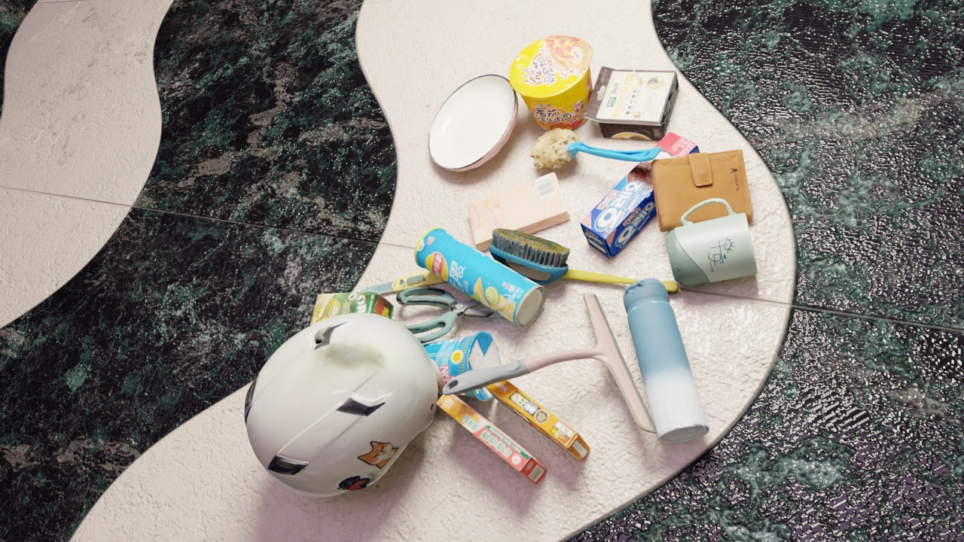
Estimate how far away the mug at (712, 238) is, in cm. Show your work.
Opposite edges: (667, 248), (750, 233)
Real size parallel to the image plane ≈ 11.5 cm
Size in pixels = sqrt((750 - 667)^2 + (248 - 233)^2) = 84 px
Focal length ≈ 690 px
Depth = focal length * real size / size in pixels = 690 * 11.5 / 84 = 94.5 cm
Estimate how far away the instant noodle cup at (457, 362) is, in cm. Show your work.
Opposite edges: (427, 353), (499, 354)
Real size parallel to the image plane ≈ 10.4 cm
Size in pixels = sqrt((499 - 427)^2 + (354 - 353)^2) = 72 px
Depth = focal length * real size / size in pixels = 690 * 10.4 / 72 = 99.7 cm
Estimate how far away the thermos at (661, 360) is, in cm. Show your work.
Opposite edges: (638, 280), (686, 441)
Real size parallel to the image plane ≈ 21.9 cm
Size in pixels = sqrt((686 - 638)^2 + (441 - 280)^2) = 168 px
Depth = focal length * real size / size in pixels = 690 * 21.9 / 168 = 89.9 cm
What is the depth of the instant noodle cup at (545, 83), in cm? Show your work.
Opposite edges: (549, 36), (549, 130)
Real size parallel to the image plane ≈ 15.9 cm
Size in pixels = 130 - 36 = 94 px
Depth = focal length * real size / size in pixels = 690 * 15.9 / 94 = 116.7 cm
